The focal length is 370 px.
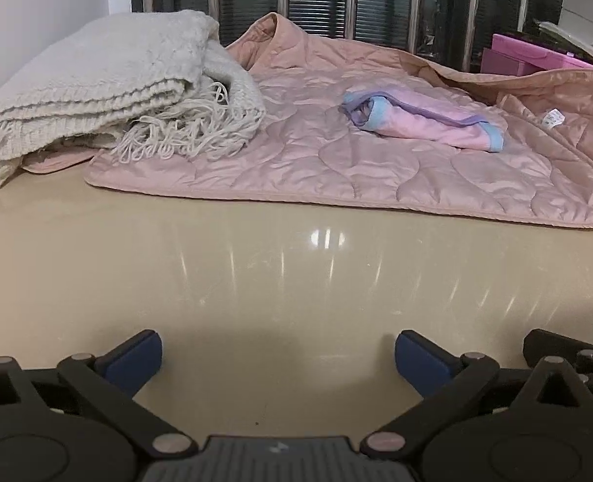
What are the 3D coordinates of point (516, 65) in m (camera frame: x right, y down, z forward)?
(0.422, -0.334, 0.547)

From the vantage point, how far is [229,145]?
0.290m

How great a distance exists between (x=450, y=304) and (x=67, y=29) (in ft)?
2.343

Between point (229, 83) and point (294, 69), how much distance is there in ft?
1.040

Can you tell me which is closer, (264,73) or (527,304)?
(527,304)

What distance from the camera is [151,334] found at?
0.129 metres

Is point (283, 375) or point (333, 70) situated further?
point (333, 70)

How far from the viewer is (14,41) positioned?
35.1cm

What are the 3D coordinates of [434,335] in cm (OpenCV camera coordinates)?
(6.6, 4.5, 16.2)

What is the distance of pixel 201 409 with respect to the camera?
0.129 meters

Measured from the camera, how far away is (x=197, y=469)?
50 mm

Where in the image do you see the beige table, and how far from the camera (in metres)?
[281, 277], 0.194 metres

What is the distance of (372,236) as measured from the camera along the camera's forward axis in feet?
0.739

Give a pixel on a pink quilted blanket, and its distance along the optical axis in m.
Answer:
(330,169), 0.283 m

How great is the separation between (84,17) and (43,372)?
2.436 feet

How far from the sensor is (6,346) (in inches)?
5.50

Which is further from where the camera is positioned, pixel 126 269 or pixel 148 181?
pixel 148 181

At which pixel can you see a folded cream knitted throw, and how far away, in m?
(110,90), 0.280 m

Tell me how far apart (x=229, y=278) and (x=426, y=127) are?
258 millimetres

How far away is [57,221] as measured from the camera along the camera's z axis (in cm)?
23.2
